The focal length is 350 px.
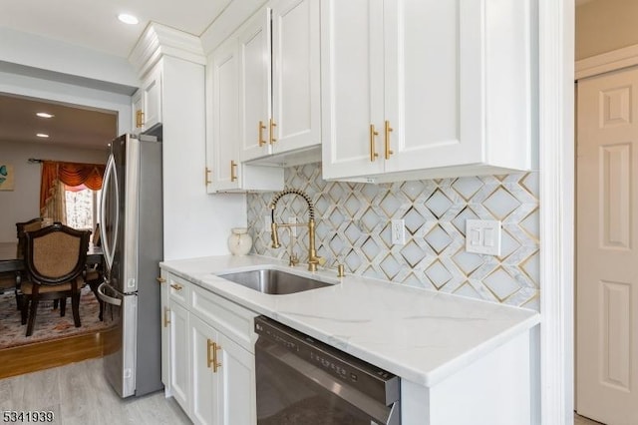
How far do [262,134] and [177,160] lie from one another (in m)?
0.85

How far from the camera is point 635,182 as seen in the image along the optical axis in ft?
6.11

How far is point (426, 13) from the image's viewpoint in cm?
108

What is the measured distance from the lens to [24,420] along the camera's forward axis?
80.3 inches

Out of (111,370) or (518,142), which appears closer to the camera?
(518,142)

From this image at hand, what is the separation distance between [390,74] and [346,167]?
361mm

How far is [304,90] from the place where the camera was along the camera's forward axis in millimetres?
1602

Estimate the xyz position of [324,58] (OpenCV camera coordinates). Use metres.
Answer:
(0.02, -0.62, 1.44)

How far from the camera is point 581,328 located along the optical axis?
2.08m

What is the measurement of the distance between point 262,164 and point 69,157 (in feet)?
21.6

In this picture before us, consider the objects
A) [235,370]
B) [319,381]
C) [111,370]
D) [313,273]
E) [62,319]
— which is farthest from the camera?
[62,319]

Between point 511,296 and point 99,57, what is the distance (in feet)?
10.2

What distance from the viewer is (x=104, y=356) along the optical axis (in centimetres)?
255

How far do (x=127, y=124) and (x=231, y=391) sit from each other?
2568 millimetres

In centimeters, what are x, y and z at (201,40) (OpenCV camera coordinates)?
(-79, -117, 240)

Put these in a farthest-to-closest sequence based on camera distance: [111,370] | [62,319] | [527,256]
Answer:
[62,319]
[111,370]
[527,256]

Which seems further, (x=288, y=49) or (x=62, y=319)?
(x=62, y=319)

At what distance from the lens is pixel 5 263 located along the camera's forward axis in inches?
130

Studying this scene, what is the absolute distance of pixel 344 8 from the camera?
4.43ft

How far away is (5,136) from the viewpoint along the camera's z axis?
19.2 ft

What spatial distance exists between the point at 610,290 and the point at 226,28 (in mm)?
2686

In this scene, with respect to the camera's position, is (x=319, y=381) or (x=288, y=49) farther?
(x=288, y=49)

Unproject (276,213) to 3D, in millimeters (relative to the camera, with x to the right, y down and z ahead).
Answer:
(-288, 10, 2408)
